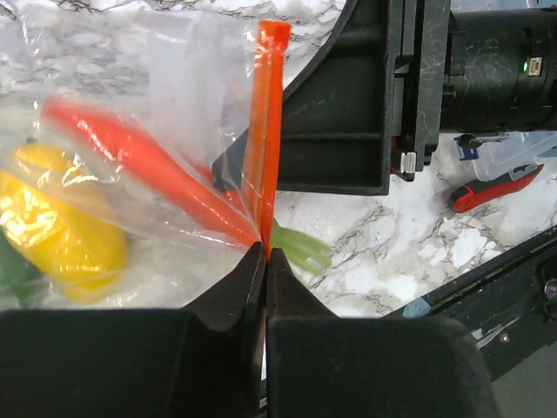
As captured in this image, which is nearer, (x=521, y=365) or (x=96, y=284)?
(x=96, y=284)

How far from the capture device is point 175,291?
288 millimetres

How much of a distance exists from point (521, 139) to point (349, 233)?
22.3cm

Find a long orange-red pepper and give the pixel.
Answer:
[148, 165]

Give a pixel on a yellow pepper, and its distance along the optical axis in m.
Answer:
(61, 231), 0.219 m

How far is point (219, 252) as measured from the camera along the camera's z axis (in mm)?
297

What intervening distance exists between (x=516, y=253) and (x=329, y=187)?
40.9cm

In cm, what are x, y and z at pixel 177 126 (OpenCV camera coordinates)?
(-8.3, -6.9, 27.1)

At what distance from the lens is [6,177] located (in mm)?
214

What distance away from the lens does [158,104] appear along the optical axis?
278mm

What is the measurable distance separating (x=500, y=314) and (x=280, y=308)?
0.462 meters

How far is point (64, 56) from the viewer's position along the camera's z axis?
10.36 inches

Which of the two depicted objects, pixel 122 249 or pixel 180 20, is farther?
pixel 180 20

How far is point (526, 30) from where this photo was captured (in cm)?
14.3

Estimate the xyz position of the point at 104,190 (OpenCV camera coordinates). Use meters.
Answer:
(-0.123, -0.016, 0.236)

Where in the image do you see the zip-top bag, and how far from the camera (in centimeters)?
(174, 95), 27.6 centimeters

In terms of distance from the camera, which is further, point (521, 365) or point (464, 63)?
point (521, 365)

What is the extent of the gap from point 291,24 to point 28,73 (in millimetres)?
226

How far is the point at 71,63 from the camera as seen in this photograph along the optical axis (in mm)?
265

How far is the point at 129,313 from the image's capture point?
0.033 m
